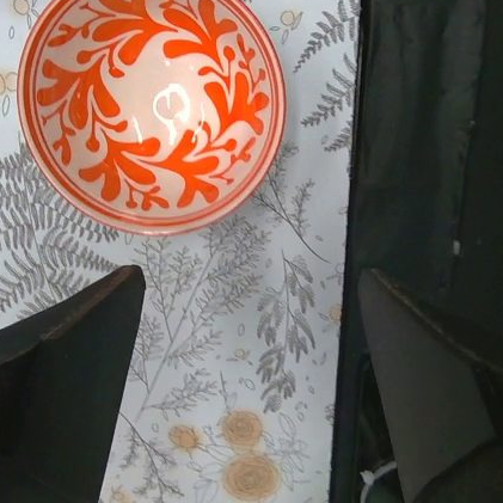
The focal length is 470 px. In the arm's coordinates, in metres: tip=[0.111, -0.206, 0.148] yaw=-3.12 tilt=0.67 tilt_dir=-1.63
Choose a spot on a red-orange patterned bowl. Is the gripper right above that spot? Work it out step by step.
Red-orange patterned bowl: at (151, 87)
Going straight down, the gripper lands at: (240, 206)
Error right in the image ≈ -0.046 m
Error up in the image ≈ 0.065 m
Image right, in the arm's axes = (cos(yaw), sin(yaw)) = (cos(-3.12), sin(-3.12)) = (-1.000, -0.022)
Image up, in the arm's axes = (-sin(yaw), cos(yaw)) = (0.022, -1.000)
Move = error right * image right + error up * image up = -0.046 * (-1.000, -0.022) + 0.065 * (0.022, -1.000) = (0.047, -0.064) m
Goal = tip + move = (0.111, -0.206) + (0.047, -0.064) = (0.158, -0.270) m
Length of the move = sqrt(0.047^2 + (-0.064)^2) = 0.079 m
Lined up (within 0.02 m)? 0.079 >= 0.02, so no
